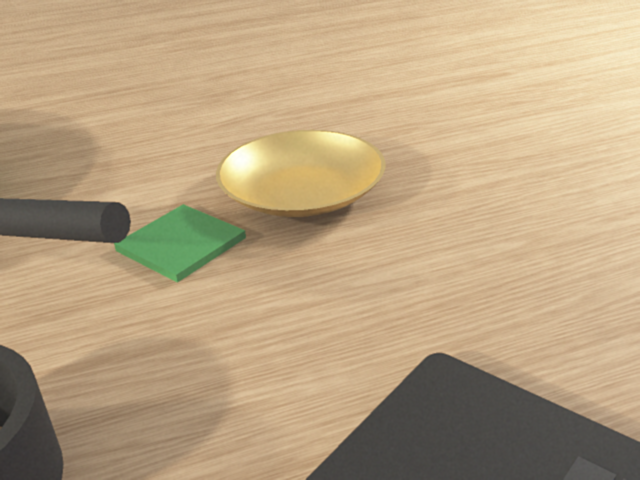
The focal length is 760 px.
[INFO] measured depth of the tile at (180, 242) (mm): 485
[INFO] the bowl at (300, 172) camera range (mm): 559
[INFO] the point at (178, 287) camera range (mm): 455
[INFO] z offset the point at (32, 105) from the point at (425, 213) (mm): 198
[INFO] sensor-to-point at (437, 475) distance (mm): 314
